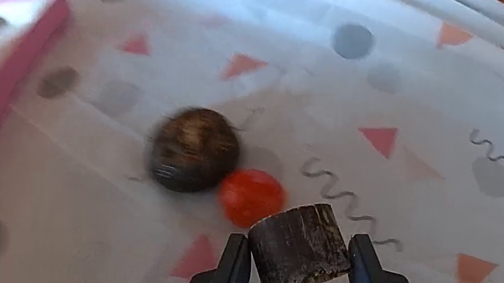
[INFO] width (the dark round fruit near (192, 149)): 4.6 cm
[INFO] the tomato near (250, 195) distance to camera: 15.6 cm
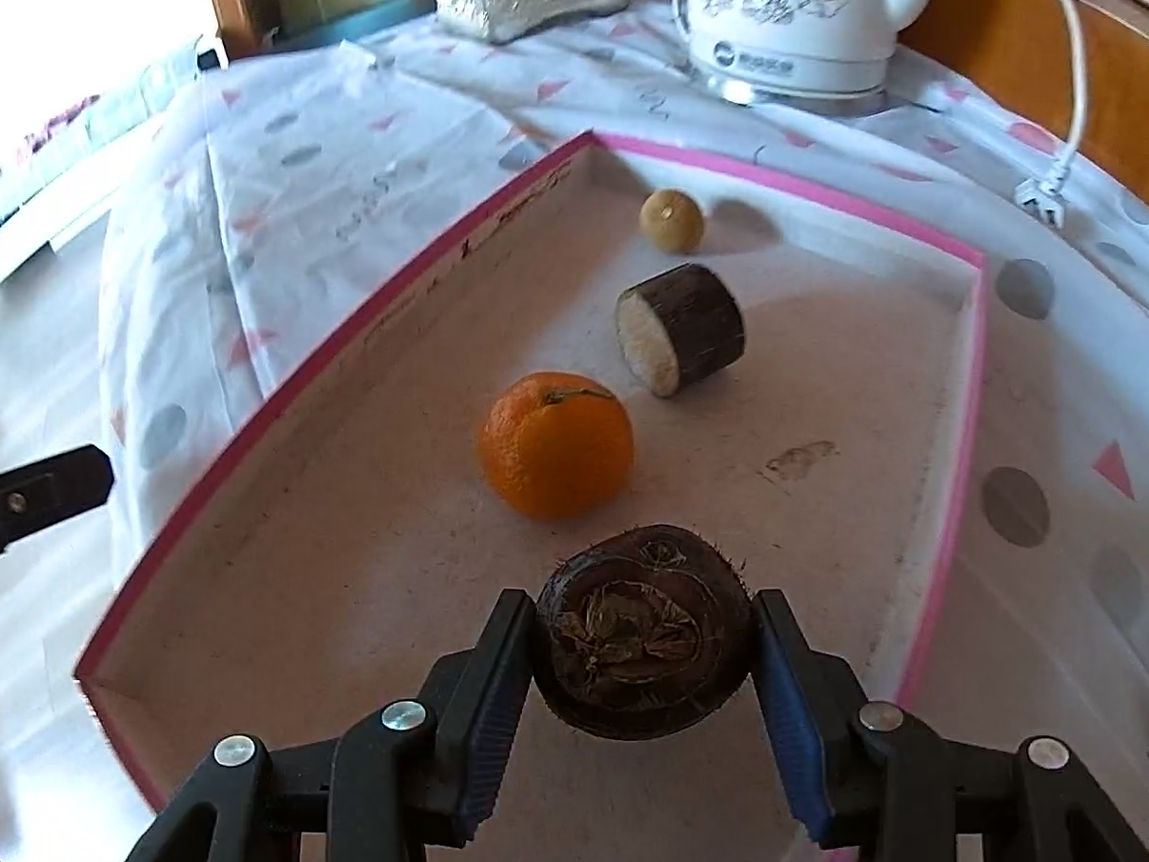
[INFO] width (the orange near (554, 442)): 3.8 cm
[INFO] the pink tray distance to camera: 15.0 cm
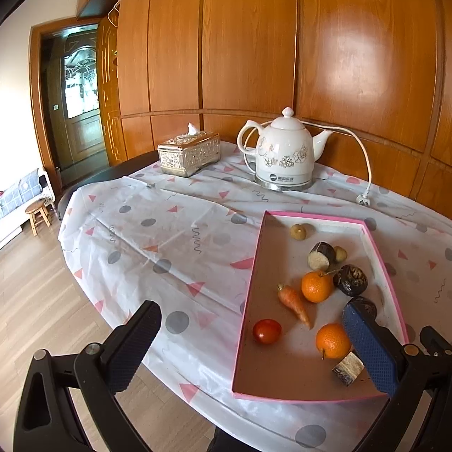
[INFO] width (the tomato): 3.0 cm
[INFO] the carrot distance to camera: 24.9 cm
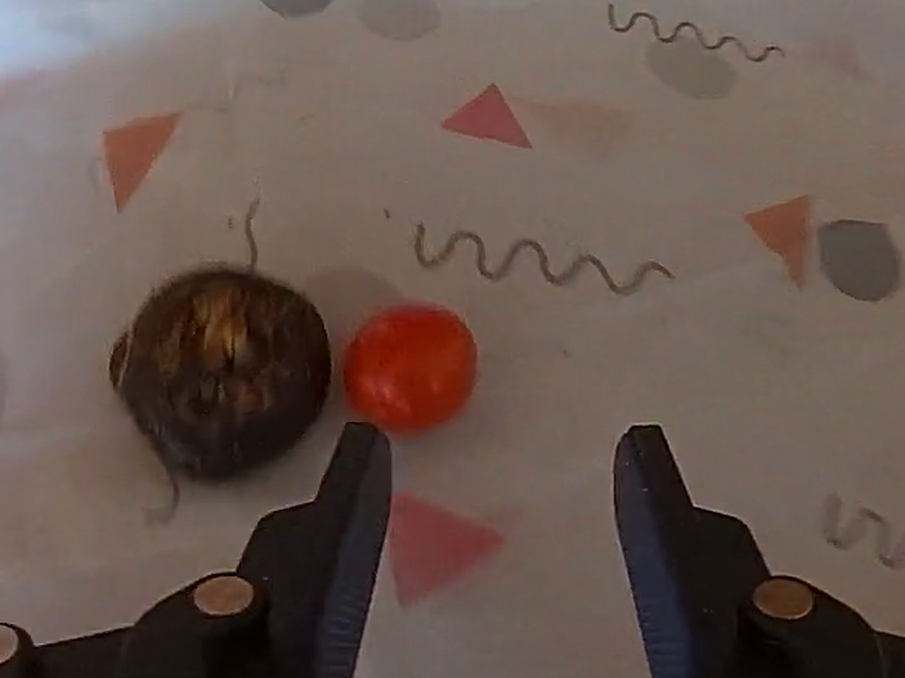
[INFO] width (the red tomato): 2.8 cm
[INFO] the red tomato distance to camera: 16.5 cm
